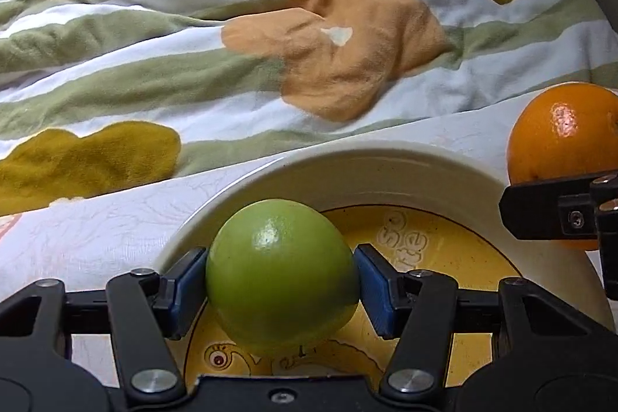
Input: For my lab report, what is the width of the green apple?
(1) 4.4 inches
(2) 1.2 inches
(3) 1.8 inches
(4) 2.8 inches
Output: 3
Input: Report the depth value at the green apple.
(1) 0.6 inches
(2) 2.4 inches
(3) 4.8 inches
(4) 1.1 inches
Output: 3
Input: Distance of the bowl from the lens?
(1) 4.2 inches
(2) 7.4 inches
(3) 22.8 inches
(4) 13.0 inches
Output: 2
